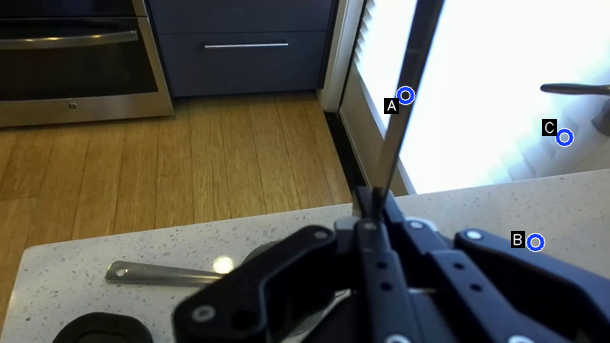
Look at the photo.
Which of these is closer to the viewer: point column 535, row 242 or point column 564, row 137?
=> Point column 535, row 242
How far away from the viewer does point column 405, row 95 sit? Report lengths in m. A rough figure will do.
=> Roughly 0.12 metres
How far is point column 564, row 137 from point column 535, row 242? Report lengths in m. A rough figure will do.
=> Roughly 0.33 metres
